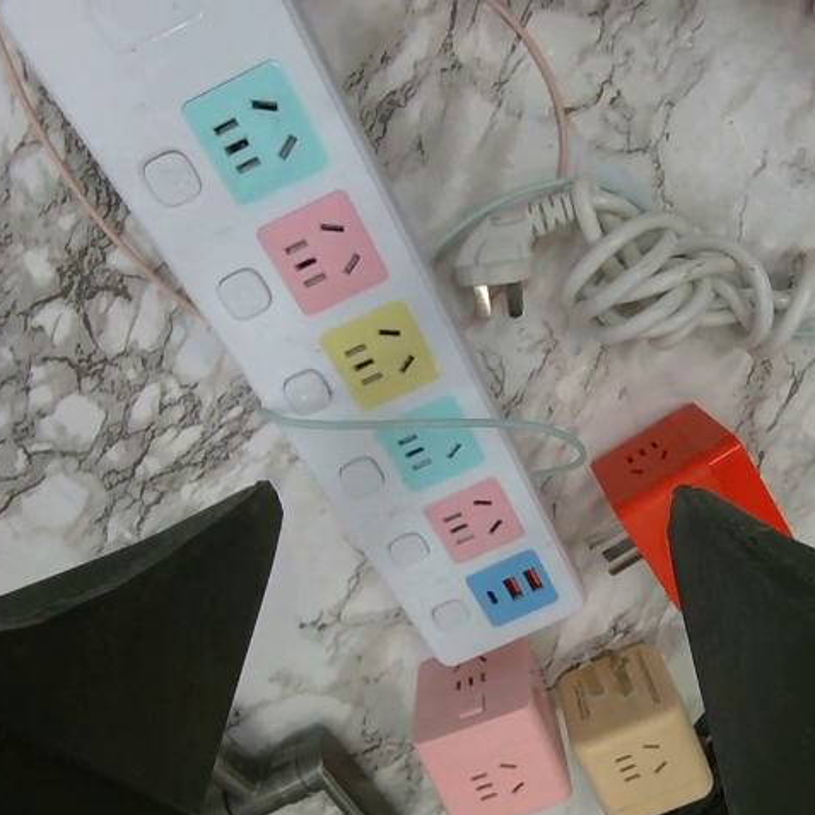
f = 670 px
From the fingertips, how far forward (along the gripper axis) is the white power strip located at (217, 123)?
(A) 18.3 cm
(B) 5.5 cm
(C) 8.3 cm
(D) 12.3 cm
D
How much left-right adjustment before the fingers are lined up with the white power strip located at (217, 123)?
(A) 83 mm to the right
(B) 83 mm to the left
B
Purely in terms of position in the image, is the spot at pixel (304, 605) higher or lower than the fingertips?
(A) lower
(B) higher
A
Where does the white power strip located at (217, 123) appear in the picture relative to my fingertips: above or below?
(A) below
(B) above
B
